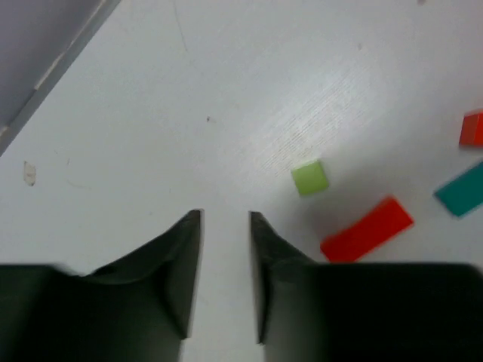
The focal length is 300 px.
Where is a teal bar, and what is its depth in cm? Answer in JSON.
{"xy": [462, 195], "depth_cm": 23.4}
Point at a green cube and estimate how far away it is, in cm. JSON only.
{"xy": [311, 180], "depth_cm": 25.6}
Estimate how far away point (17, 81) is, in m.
0.383
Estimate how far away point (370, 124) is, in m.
0.259
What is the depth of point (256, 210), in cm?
29.7
